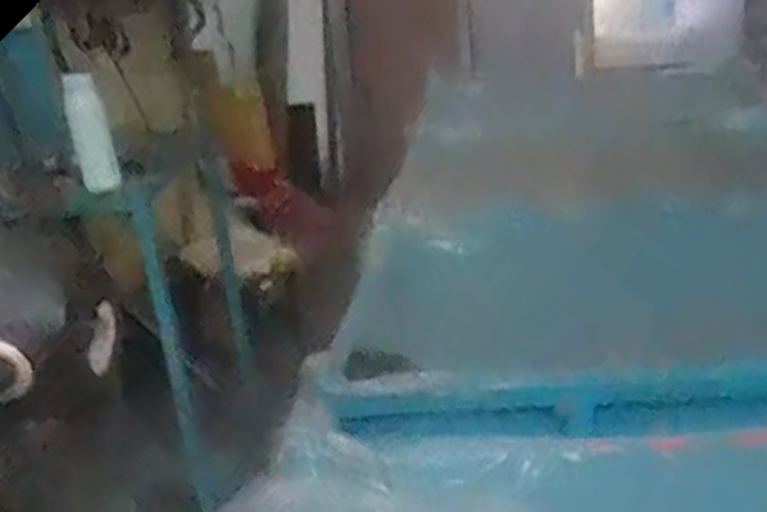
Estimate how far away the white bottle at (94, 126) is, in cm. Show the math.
Opposite edges: (74, 72), (104, 192)
True size: about 23.1 cm
Apparent size = sqrt((104 - 74)^2 + (192 - 72)^2) = 124 px
Focal length: about 930 px
Distance = focal length * true size / apparent size = 930 * 23.1 / 124 = 173.2 cm
